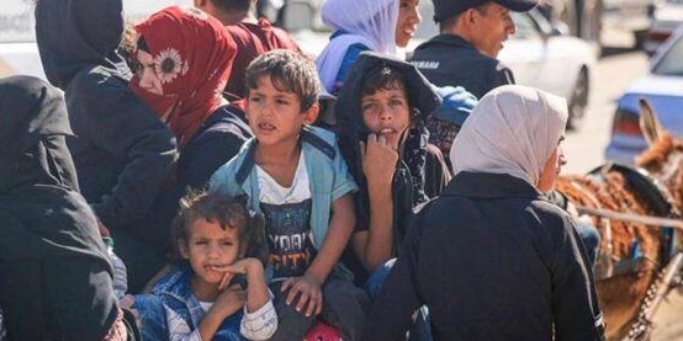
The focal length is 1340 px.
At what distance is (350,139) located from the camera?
13.9 feet

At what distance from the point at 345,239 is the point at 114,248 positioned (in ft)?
2.43

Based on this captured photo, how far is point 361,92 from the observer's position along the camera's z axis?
4223 millimetres

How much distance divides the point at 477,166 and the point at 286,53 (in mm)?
761

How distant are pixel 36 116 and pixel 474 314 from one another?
1260 millimetres

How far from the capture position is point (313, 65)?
13.8ft

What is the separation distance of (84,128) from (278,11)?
271 inches

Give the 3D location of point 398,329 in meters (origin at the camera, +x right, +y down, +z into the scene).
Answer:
(0.16, 0.43, 3.65)

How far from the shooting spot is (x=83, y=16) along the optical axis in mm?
4202

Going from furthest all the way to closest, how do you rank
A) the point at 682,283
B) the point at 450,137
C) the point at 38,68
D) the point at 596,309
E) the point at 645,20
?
the point at 645,20
the point at 38,68
the point at 682,283
the point at 450,137
the point at 596,309

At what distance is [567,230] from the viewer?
11.8 feet

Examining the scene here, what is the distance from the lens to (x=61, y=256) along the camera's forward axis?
3339 millimetres

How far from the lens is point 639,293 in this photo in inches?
232

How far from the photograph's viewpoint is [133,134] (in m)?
4.11

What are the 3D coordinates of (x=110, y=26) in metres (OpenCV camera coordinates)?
(-0.73, -0.46, 4.24)

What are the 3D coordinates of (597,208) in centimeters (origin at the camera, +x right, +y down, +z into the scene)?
(109, 16, 574)

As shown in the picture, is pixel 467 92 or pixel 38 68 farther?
pixel 38 68

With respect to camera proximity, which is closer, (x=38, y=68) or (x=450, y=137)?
(x=450, y=137)

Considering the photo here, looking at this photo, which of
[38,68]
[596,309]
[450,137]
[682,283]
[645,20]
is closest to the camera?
[596,309]

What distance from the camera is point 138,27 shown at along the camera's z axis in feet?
14.3

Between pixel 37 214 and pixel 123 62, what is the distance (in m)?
1.13

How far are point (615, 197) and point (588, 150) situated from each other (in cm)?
852

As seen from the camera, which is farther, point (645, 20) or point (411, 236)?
point (645, 20)
